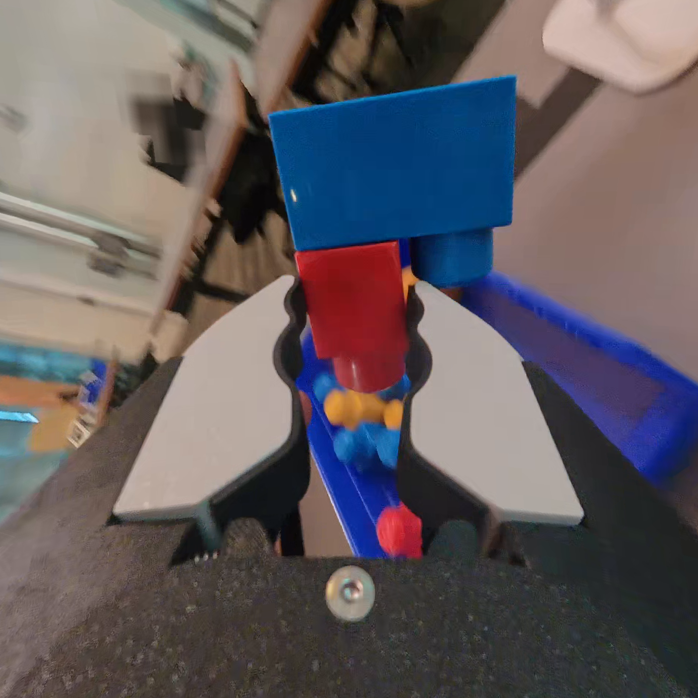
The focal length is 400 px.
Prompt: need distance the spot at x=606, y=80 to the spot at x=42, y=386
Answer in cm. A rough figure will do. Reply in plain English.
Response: Roughly 472 centimeters.

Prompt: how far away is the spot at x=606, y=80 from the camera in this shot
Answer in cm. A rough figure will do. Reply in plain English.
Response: It's about 30 centimeters away.

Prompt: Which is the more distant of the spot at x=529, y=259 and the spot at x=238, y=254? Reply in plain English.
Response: It's the spot at x=238, y=254.

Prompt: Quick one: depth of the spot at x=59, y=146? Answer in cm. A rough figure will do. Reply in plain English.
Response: Somewhere near 397 centimeters.

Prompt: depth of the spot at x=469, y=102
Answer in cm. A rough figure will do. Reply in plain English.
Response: 10 centimeters or so.

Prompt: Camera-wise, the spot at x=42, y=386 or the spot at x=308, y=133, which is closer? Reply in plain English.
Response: The spot at x=308, y=133 is closest.

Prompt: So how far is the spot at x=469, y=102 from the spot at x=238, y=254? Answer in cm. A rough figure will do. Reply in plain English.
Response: Looks like 410 centimeters.

